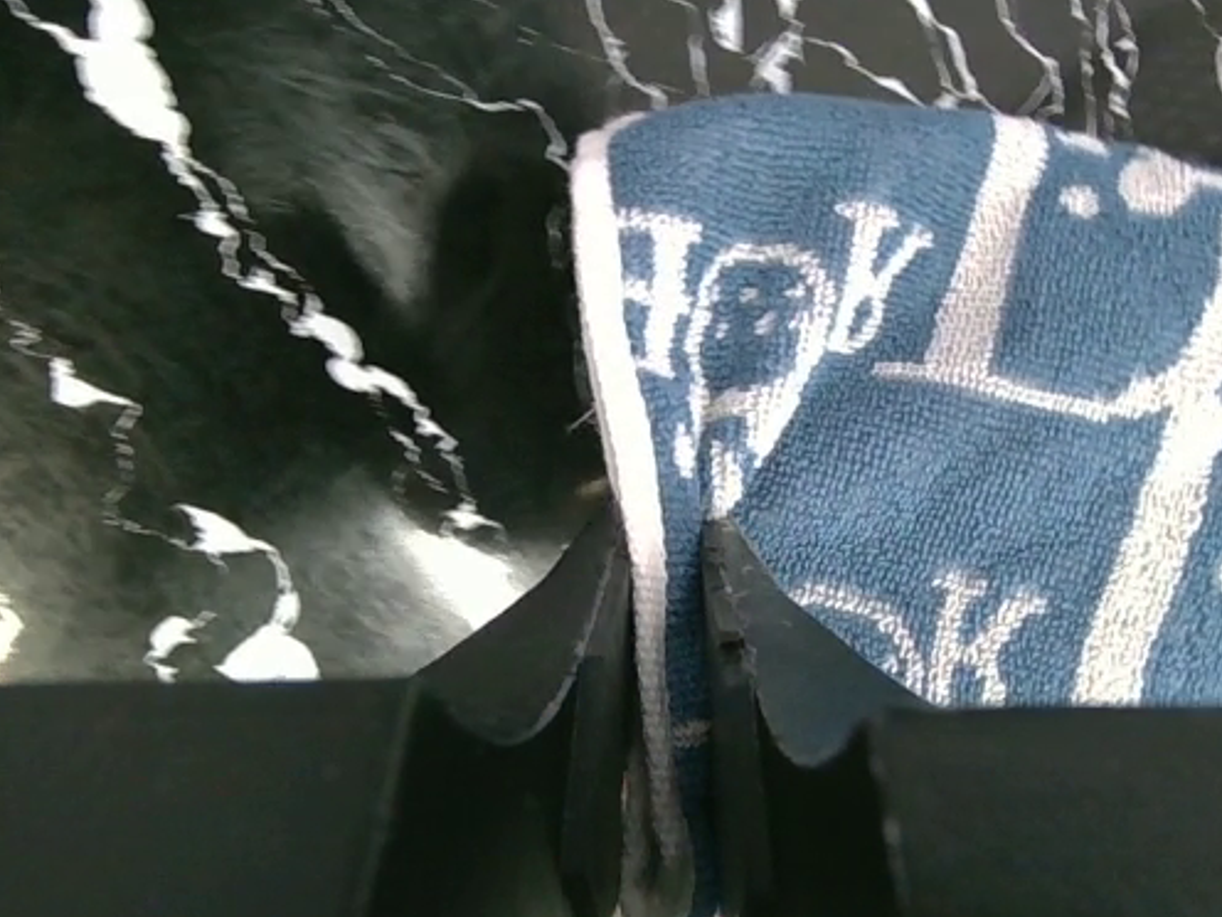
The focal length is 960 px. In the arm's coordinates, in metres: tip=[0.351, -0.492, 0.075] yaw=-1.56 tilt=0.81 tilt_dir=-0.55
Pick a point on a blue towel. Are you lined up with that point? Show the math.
Blue towel: at (1082, 420)
Spot straight below the gripper: (538, 454)
Error right in the image ~ 0.062 m
Error up in the image ~ 0.017 m
Image right, in the arm's axes = (cos(yaw), sin(yaw)) = (cos(-1.56), sin(-1.56)) = (0.011, -1.000)
Image up, in the arm's axes = (-sin(yaw), cos(yaw)) = (1.000, 0.011)
Move = error right * image right + error up * image up = 0.062 * (0.011, -1.000) + 0.017 * (1.000, 0.011) = (0.018, -0.062) m
Target = tip + move = (0.351, -0.492) + (0.018, -0.062) = (0.369, -0.554) m
Length of the move = sqrt(0.018**2 + (-0.062)**2) = 0.065 m
Lined up (within 0.02 m)? 0.065 >= 0.02, so no
